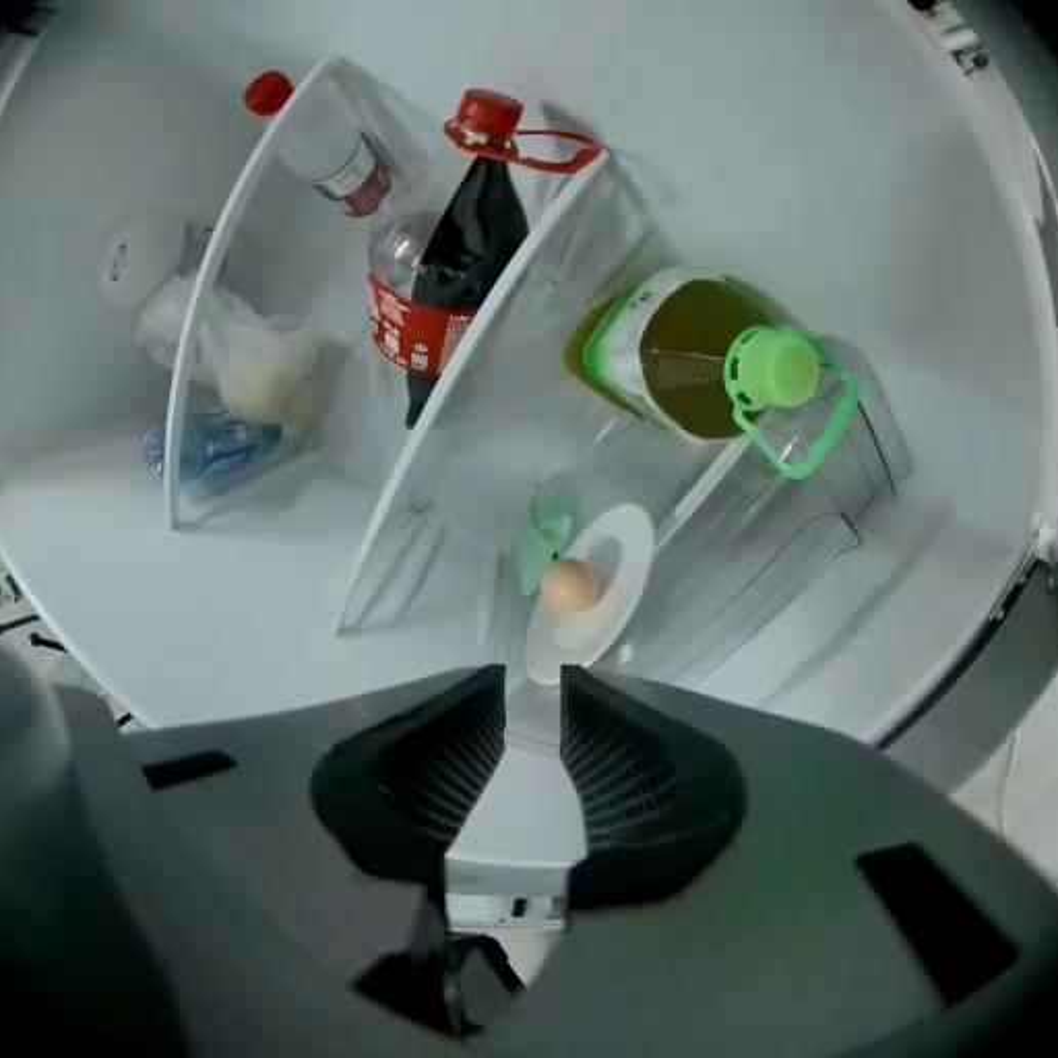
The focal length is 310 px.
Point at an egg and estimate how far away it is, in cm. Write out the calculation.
Location: (575, 589)
Opposite edges: (540, 586), (602, 586)
Span in the image = 602 − 540 = 62 px
True span ≈ 4.5 cm
Distance = focal length × true span / span in the image = 310 × 4.5 / 62 = 22.5 cm
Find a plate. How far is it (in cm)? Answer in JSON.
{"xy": [627, 542], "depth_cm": 22.0}
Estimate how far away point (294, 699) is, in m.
0.191
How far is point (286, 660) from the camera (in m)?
0.210
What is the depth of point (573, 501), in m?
0.366
